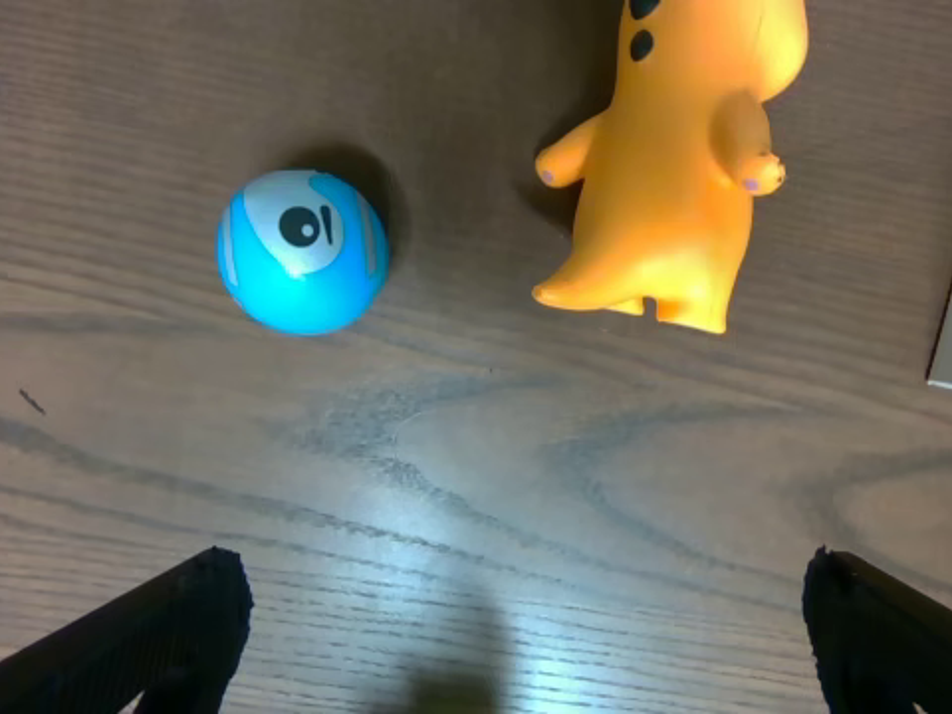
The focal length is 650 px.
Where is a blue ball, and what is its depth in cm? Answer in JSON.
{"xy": [302, 240], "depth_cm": 20.7}
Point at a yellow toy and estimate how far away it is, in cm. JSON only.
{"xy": [671, 157], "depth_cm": 20.9}
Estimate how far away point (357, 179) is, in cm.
26.3
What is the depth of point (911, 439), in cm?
28.5
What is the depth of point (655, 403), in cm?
27.7
